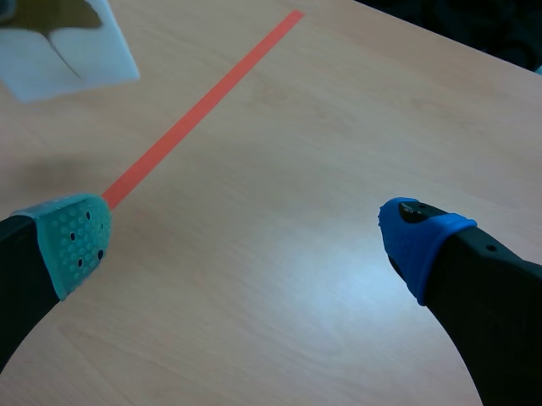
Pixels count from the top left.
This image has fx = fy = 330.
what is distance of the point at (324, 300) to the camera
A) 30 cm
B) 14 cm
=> A
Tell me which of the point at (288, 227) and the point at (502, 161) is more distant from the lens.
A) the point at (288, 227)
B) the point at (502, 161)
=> B
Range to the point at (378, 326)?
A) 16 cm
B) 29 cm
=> B
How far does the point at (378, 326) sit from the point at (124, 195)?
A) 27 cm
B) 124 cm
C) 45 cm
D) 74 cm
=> A
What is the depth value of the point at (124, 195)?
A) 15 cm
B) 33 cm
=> B
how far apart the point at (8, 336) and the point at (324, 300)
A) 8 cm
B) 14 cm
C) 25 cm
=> C
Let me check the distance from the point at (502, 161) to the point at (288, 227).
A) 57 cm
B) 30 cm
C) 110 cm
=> B
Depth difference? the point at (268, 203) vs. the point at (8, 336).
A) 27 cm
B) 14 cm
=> A
